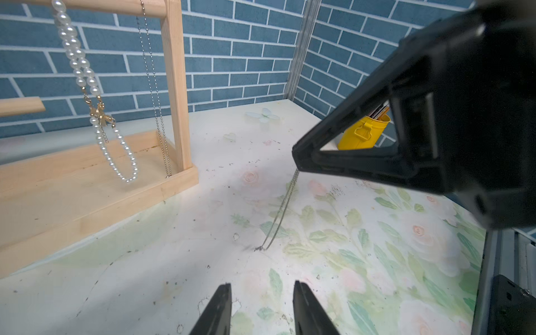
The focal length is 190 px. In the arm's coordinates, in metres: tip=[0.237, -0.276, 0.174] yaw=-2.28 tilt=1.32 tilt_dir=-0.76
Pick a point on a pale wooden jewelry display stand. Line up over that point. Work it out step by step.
Pale wooden jewelry display stand: pixel (64, 196)
Spot straight below the gripper: below the image
Error right in the image ≈ -0.275 m
Error up in the image ≈ 0.162 m
Image right, in the arm's axes = (cos(yaw), sin(yaw)) = (cos(-2.28), sin(-2.28)) = (-0.651, -0.759)
Image up, in the arm's axes = (-sin(yaw), cos(yaw)) = (0.759, -0.651)
Move = error right * image right + error up * image up = -0.275 * (-0.651, -0.759) + 0.162 * (0.759, -0.651) = (0.302, 0.103) m
Target = tip + move = (0.237, -0.276) + (0.302, 0.103) = (0.539, -0.173) m
Length of the move = sqrt(0.302^2 + 0.103^2) = 0.319 m
Lined up before moving (within 0.02 m)? 0.319 >= 0.02, so no
